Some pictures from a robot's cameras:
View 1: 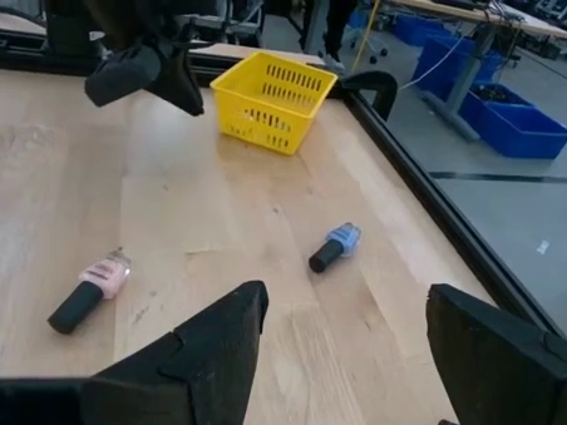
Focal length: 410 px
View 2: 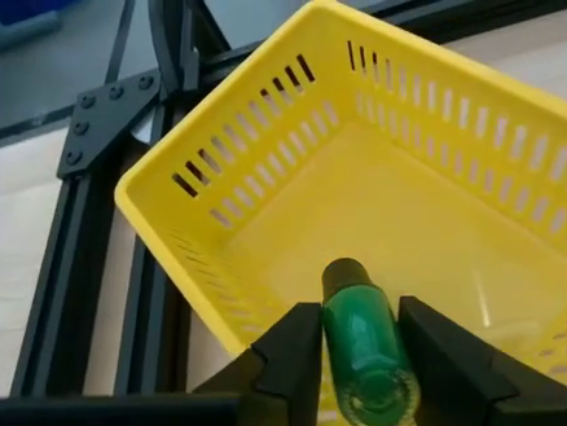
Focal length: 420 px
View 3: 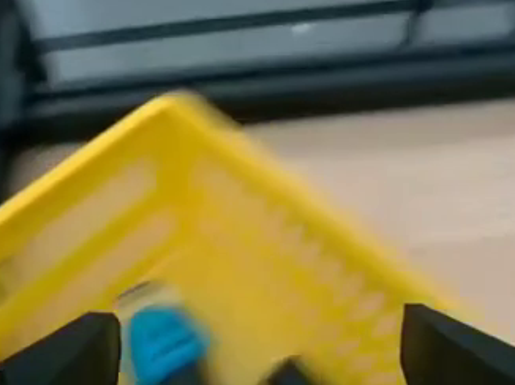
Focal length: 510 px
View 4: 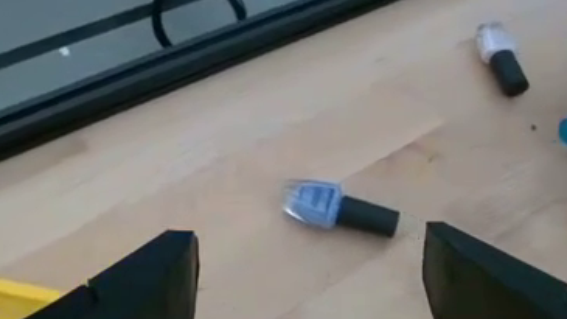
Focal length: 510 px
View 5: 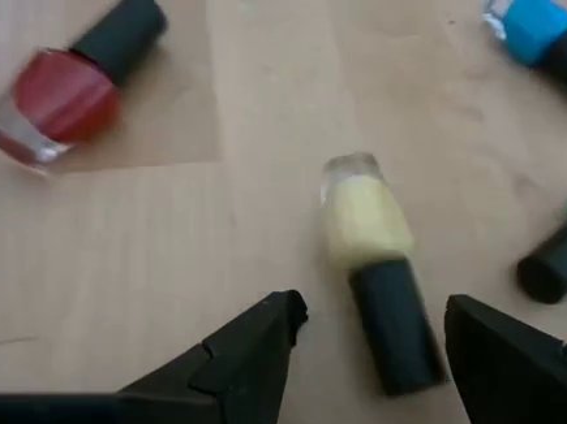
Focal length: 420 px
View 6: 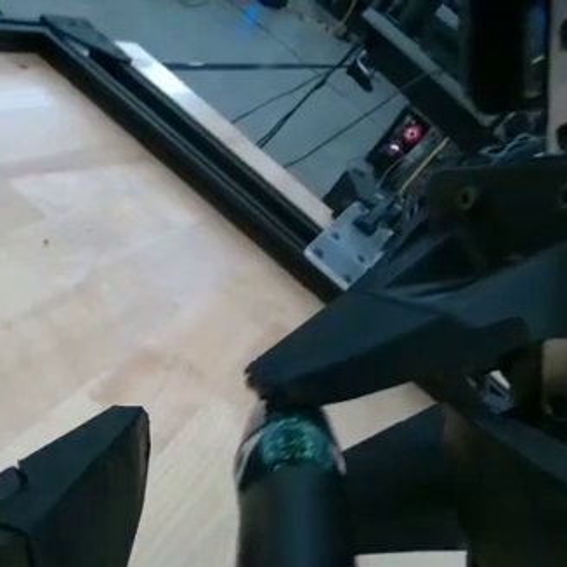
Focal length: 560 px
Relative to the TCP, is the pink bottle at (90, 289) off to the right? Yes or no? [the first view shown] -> no
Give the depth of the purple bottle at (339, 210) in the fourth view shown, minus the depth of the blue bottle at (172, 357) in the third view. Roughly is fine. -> 110 millimetres
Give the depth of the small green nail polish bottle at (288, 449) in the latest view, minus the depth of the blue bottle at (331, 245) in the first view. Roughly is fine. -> -245 millimetres
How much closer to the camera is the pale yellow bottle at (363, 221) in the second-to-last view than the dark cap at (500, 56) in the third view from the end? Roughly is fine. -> 234 millimetres
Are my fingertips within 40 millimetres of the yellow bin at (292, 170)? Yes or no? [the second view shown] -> no
